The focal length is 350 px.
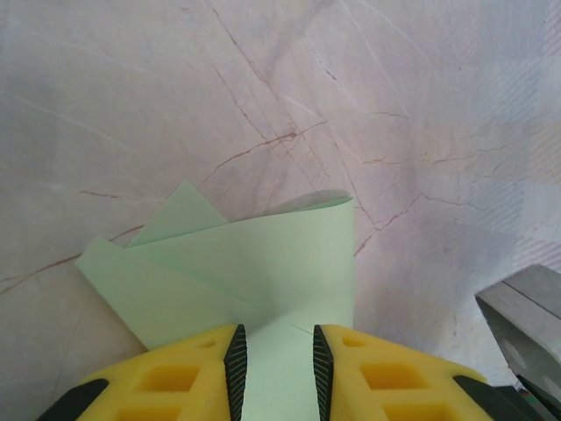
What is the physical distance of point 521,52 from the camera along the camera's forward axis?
20.9 centimetres

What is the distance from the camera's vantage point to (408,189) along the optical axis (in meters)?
0.144

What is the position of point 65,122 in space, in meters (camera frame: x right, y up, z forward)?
(-0.037, 0.016, 0.060)

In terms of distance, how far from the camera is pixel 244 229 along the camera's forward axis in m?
0.090

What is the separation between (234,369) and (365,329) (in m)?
0.074

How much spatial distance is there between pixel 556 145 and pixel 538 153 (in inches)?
2.18

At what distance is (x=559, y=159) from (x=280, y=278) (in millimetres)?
359

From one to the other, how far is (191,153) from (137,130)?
0.013 metres

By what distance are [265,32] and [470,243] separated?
7.02 inches

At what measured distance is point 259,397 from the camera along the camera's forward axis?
10.4 centimetres

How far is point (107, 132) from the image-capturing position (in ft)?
0.213

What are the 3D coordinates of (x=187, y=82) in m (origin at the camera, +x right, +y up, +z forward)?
(-0.019, 0.028, 0.074)

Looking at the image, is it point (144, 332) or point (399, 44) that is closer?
point (144, 332)

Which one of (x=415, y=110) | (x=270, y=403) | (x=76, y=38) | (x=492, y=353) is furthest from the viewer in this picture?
(x=492, y=353)

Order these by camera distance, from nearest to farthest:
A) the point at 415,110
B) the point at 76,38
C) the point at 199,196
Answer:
the point at 76,38, the point at 199,196, the point at 415,110

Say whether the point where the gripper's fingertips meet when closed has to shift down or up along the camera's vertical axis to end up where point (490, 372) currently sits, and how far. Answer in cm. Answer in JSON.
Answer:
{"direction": "down", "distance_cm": 9.8}

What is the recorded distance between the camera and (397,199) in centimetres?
13.9

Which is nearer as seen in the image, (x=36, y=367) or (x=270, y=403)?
(x=36, y=367)

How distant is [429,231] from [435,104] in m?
0.058

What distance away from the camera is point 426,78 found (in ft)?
0.456

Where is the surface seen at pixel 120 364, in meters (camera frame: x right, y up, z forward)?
(-0.031, -0.031, 0.069)

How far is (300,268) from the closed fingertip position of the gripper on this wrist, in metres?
0.024

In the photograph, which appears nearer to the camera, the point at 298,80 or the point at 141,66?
the point at 141,66

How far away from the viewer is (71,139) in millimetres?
61

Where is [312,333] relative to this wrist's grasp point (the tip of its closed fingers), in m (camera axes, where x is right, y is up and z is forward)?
(0.012, -0.006, 0.022)

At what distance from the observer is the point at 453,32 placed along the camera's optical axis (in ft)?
0.485

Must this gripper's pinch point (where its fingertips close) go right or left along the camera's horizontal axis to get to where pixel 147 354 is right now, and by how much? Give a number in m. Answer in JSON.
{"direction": "left", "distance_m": 0.028}
